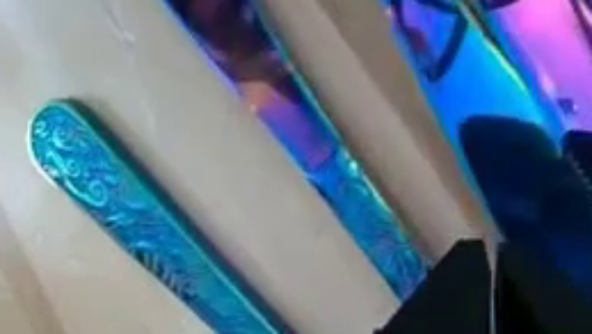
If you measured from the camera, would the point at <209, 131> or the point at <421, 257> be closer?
the point at <421, 257>
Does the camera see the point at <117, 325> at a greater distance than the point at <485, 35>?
yes
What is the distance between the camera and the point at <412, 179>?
14 cm
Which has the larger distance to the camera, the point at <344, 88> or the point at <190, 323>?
the point at <190, 323>
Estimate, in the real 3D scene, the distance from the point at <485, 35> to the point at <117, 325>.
12 cm
